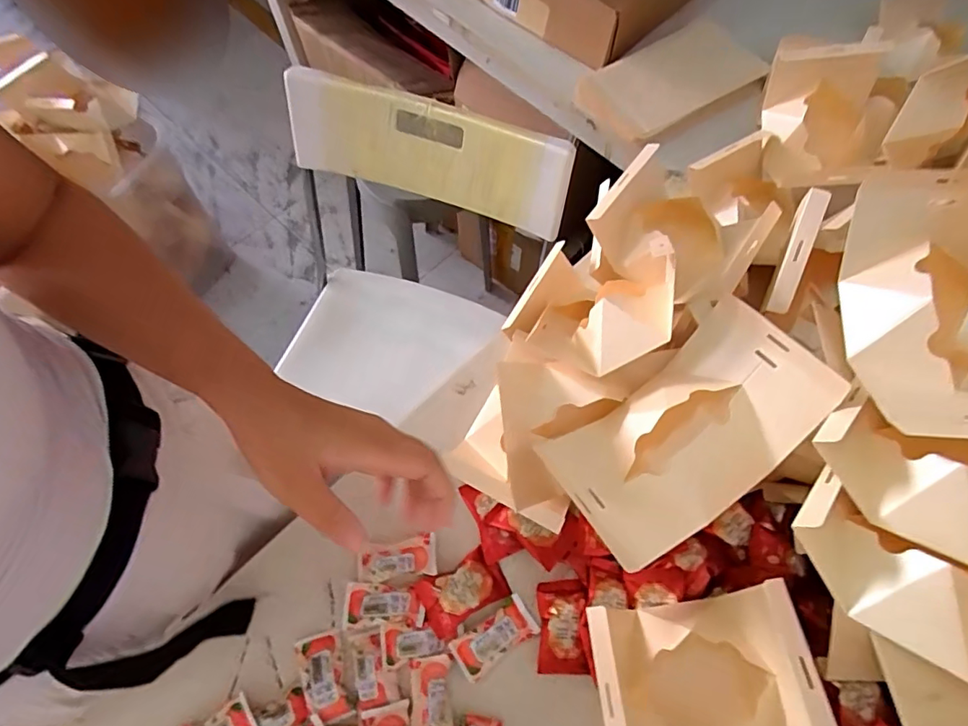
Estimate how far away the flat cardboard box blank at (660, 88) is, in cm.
77.4
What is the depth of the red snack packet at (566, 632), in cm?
48.7
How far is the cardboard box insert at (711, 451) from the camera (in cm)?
44.4
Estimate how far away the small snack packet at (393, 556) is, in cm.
51.2
